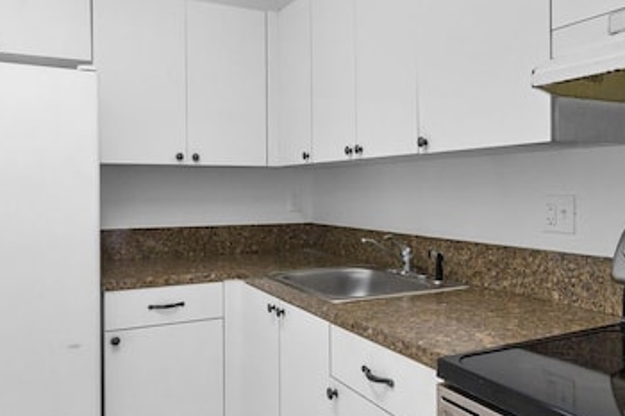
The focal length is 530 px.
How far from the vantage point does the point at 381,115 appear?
5.95ft

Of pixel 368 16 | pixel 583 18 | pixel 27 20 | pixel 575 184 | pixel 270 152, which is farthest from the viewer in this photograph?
pixel 270 152

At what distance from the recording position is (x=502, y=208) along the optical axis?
1.80 m

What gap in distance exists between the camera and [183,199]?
9.42 ft

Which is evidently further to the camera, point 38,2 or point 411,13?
point 38,2

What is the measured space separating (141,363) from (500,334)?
149 centimetres

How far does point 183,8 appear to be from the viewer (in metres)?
2.48

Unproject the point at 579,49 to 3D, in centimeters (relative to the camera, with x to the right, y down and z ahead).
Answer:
(53, -31, 101)

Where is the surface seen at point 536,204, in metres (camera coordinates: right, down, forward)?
(0.72, -0.01, 1.67)

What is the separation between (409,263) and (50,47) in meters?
1.77

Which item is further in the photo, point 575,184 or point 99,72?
point 99,72

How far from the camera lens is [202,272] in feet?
7.52

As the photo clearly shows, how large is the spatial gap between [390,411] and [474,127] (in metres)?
0.76

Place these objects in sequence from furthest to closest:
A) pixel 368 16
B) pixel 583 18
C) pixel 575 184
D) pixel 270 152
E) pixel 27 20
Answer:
pixel 270 152, pixel 27 20, pixel 368 16, pixel 575 184, pixel 583 18

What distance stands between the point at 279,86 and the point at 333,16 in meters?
0.65

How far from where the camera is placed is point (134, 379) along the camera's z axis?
2167 mm

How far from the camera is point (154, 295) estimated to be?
2.19 m

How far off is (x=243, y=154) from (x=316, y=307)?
3.94 ft

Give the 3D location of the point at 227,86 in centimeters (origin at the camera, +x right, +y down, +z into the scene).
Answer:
(-41, -60, 259)

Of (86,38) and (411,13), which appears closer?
(411,13)

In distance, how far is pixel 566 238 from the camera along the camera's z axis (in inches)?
61.7

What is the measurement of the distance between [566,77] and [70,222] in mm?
1706

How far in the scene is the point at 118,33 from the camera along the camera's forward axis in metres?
2.37
